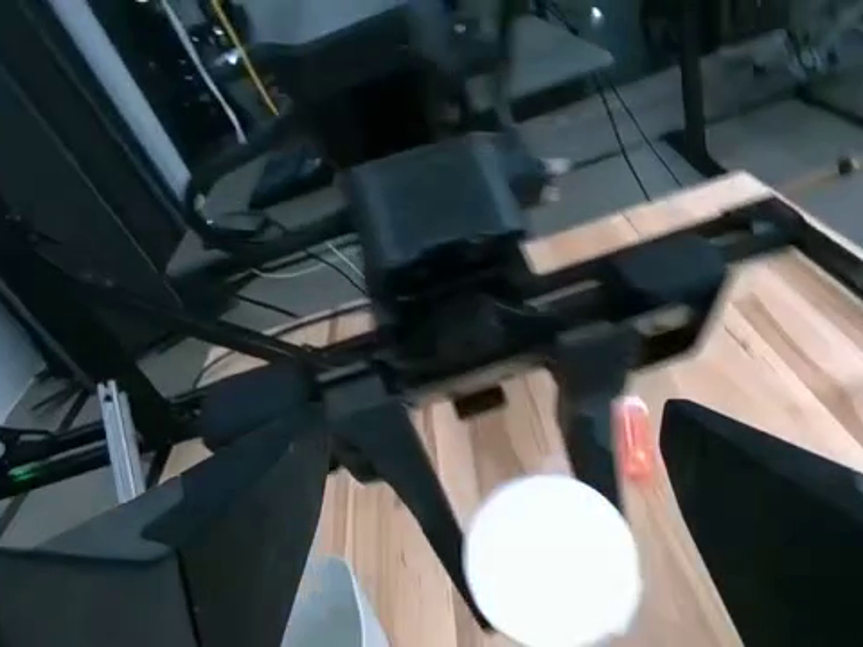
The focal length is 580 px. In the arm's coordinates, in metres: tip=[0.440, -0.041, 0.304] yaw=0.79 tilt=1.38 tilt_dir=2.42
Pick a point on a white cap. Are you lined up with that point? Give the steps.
White cap: pixel (551, 547)
Spot straight below the gripper: (575, 619)
Error right in the picture ≈ -0.002 m
Error up in the picture ≈ 0.016 m
Picture right, in the arm's axes = (cos(yaw), sin(yaw)) = (cos(0.79), sin(0.79)) = (0.704, 0.710)
Picture up, in the arm's axes = (-sin(yaw), cos(yaw)) = (-0.710, 0.704)
Move = error right * picture right + error up * picture up = -0.002 * (0.704, 0.710) + 0.016 * (-0.710, 0.704) = (-0.013, 0.010) m
Target = tip + move = (0.440, -0.041) + (-0.013, 0.010) = (0.427, -0.031) m
Distance to move = sqrt((-0.013)^2 + 0.010^2) = 0.016 m
Lined up (within 0.02 m)? 0.016 < 0.02, so yes
